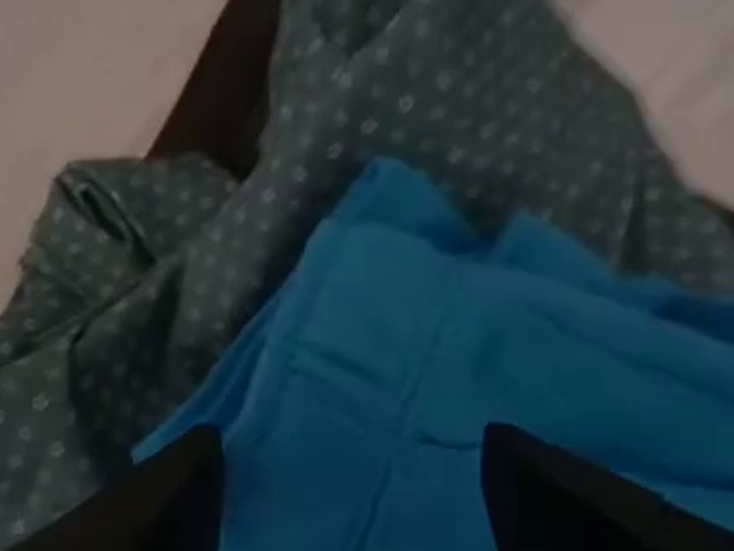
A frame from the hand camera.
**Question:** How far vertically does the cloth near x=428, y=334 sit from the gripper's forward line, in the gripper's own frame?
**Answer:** Should be 1.0 centimeters up.

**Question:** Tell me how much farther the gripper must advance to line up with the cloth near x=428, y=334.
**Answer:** 3.7 centimeters or so.

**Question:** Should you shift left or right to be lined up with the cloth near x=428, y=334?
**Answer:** Going by the photo, right.

